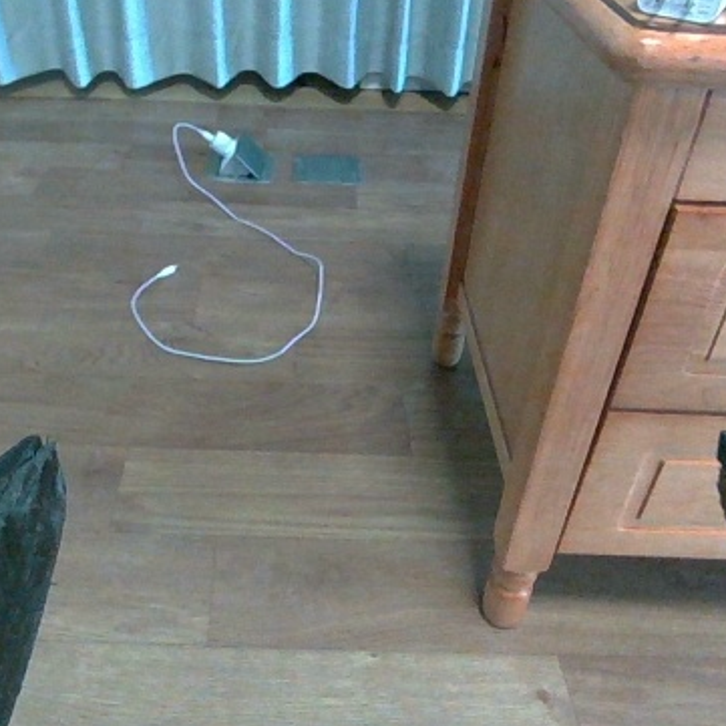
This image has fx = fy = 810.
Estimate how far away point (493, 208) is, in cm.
74.7
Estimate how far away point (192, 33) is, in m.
1.733
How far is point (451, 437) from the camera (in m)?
0.888
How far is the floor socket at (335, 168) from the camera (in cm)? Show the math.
Physical size ≈ 12.4 cm
Opposite edges: (294, 168), (360, 168)
Apparent size = 360 - 294 = 66 px
Distance from the camera = focal length · physical size / apparent size = 810 · 12.4 / 66 = 152.2 cm
